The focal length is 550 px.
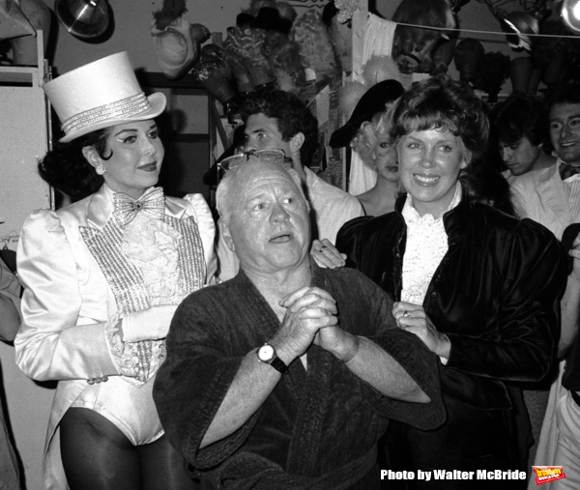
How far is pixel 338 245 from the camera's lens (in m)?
2.18

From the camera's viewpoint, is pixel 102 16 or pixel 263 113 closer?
pixel 263 113

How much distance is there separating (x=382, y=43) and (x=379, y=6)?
3.85m

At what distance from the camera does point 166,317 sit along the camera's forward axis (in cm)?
184

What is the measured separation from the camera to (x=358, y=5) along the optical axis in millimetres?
4020

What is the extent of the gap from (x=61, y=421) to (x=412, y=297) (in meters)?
1.30

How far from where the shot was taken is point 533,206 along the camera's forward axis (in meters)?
3.33

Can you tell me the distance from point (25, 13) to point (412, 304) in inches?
184

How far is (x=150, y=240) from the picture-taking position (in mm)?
2023

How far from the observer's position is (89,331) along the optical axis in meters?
1.84

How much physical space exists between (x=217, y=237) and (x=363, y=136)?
1218 mm

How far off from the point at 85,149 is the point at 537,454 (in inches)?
96.6

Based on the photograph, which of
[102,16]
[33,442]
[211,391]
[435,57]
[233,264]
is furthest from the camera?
[102,16]

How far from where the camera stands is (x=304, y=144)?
3.21 m

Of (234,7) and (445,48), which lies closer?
(445,48)

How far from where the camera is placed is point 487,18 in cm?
757

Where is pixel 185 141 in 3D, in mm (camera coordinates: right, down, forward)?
(-1695, -1672, 8898)

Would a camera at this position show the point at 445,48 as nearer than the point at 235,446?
No

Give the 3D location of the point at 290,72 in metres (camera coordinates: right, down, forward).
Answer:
(0.00, -1.50, 4.76)

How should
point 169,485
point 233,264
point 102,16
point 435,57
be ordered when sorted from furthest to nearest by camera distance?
point 102,16 > point 435,57 > point 233,264 > point 169,485

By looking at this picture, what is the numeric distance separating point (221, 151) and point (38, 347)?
5.11 metres

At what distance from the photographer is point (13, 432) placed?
327 centimetres

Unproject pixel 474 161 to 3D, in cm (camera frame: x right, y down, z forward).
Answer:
(67, -30, 199)
